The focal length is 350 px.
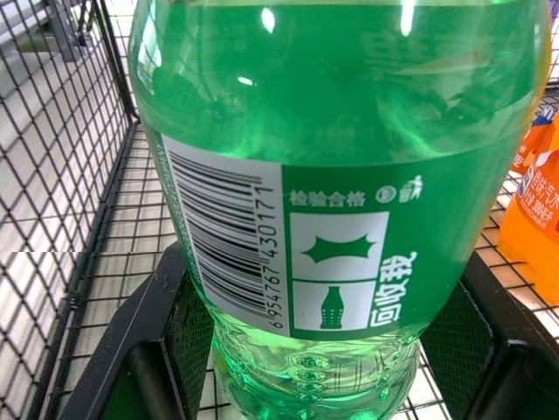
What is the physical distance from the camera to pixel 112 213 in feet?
0.70

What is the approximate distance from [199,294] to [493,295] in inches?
2.18

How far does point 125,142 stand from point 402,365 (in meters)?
0.26

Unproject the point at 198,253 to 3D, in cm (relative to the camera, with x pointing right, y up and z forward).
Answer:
(-1.4, -0.7, 5.9)

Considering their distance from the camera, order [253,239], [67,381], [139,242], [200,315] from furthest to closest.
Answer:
[139,242] > [67,381] > [200,315] > [253,239]

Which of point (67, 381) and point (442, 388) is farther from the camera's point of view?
point (67, 381)

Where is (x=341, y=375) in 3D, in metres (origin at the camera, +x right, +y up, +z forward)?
(0.012, -0.033, 0.069)

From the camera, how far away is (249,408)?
0.08 meters

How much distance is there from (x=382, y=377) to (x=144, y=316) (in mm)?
51

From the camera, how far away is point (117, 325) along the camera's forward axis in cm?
6.1

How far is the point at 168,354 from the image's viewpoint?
0.06m

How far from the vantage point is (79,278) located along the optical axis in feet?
0.58

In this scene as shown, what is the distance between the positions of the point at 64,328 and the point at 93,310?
0.065 ft

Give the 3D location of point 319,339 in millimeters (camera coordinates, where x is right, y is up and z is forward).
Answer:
(7, -23, 62)

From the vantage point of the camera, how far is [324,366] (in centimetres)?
6.7

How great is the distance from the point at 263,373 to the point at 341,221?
0.04 m

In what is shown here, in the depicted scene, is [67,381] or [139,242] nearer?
[67,381]

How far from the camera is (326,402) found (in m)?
0.07

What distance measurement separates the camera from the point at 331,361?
0.218ft

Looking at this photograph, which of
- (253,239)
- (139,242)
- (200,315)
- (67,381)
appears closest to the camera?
(253,239)

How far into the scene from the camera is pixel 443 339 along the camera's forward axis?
0.236ft
